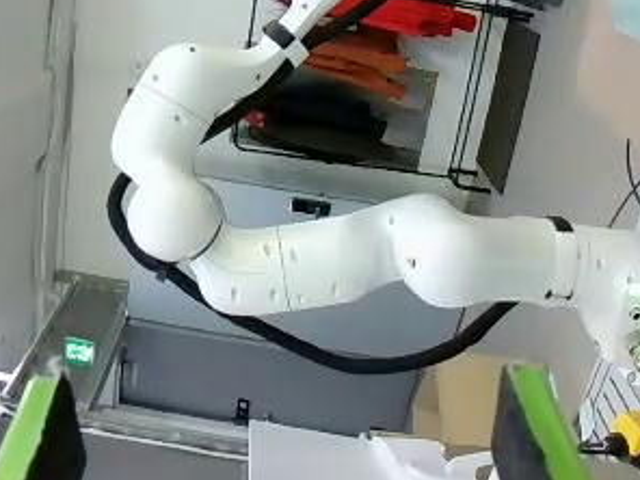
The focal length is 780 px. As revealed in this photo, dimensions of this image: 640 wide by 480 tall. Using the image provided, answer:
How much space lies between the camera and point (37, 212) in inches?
164.19

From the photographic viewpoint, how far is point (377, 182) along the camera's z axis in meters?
4.404

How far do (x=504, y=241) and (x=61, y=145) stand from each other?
386.5 centimetres

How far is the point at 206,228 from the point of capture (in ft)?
2.889

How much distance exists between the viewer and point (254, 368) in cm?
461.2

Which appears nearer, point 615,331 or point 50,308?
point 615,331

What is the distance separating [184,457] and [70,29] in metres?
2.386

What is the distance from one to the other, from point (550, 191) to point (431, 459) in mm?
2401

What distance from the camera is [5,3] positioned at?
315.2 cm

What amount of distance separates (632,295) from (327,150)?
11.211ft

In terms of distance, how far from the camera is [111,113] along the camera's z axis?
429.9 centimetres

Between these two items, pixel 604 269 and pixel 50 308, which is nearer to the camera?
pixel 604 269

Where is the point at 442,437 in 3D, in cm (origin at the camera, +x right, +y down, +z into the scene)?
(42.6, 69.2, 266.3)

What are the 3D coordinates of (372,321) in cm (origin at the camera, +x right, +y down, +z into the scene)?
(29.1, 44.5, 427.9)

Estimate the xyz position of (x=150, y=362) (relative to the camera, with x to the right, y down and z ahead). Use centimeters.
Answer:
(-101.1, 74.7, 462.3)

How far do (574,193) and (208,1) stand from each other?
2165mm

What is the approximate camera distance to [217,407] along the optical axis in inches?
186.04

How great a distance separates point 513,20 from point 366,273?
11.830 feet

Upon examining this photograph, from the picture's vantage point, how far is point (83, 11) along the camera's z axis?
4.053 metres

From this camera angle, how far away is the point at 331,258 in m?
0.905
